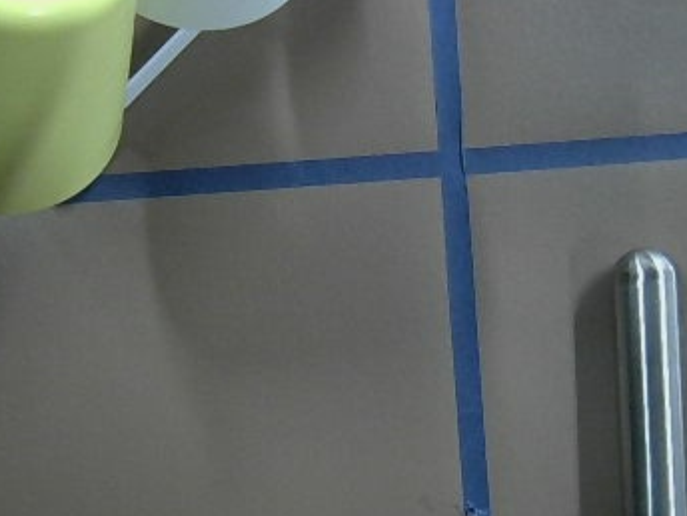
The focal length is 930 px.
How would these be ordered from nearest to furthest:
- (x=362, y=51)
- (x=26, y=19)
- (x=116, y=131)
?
(x=26, y=19)
(x=116, y=131)
(x=362, y=51)

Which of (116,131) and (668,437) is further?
(668,437)

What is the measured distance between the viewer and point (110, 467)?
347 mm

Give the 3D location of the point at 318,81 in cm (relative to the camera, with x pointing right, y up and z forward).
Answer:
(-0.9, 6.6, 35.1)

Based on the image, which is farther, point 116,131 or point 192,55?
point 192,55

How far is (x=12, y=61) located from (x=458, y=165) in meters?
0.18

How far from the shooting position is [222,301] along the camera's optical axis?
0.35 m

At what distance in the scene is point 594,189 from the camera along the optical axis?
34.7 cm

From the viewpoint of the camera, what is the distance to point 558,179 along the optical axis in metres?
0.35

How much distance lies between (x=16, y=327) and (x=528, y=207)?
0.645 feet

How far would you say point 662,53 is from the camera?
0.35m

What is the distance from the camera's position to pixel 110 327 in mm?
349

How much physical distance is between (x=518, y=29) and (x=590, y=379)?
0.13 metres

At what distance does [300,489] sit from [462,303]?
0.304 feet

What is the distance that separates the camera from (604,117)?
0.35m

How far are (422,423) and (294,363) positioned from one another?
0.05m

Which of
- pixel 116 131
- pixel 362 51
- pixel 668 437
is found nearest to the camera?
pixel 116 131

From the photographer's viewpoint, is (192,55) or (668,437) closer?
(668,437)

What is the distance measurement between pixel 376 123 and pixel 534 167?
0.201 ft

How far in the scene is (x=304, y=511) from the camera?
345 millimetres

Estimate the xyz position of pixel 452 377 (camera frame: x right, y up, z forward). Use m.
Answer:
(0.041, -0.045, 0.346)

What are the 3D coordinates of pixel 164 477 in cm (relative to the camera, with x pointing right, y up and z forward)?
(-6.7, -8.2, 34.6)

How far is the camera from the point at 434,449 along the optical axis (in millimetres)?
345
